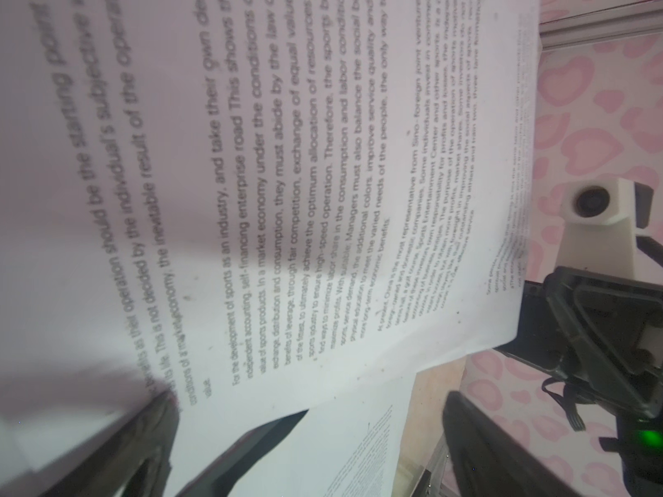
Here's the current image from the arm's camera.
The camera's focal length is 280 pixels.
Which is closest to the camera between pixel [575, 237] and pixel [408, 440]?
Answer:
Pixel [575, 237] is closer.
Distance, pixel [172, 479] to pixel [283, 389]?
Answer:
Around 4.9 cm.
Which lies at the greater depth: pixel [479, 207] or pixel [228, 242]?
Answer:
Pixel [479, 207] sits farther back.
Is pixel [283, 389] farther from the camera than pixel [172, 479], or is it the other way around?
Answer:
pixel [283, 389]
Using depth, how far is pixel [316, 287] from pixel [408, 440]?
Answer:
~36.2 cm
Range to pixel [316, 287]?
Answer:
Its depth is about 11.5 cm.
